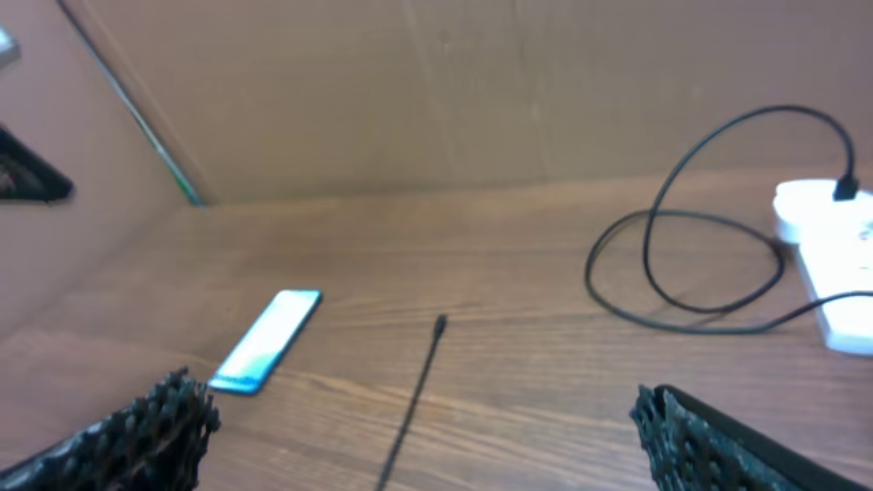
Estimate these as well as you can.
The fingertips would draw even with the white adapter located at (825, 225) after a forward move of 28.3cm.
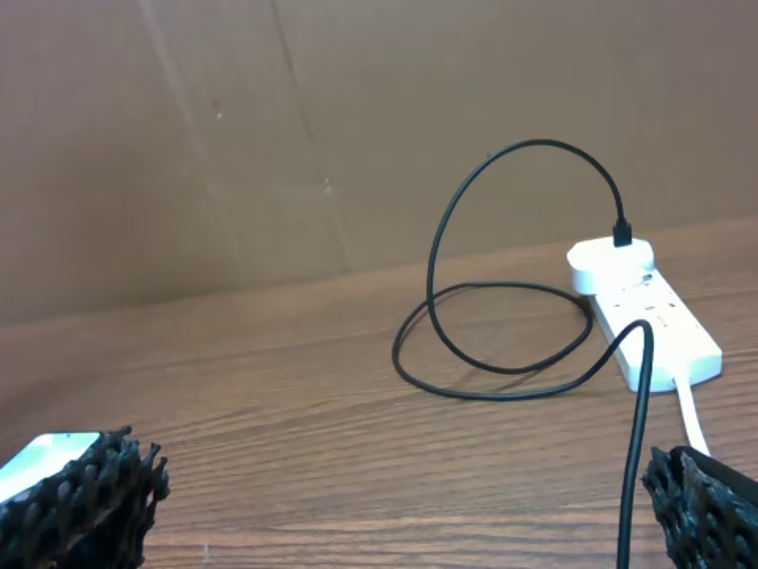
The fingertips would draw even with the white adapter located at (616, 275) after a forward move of 32.2cm.
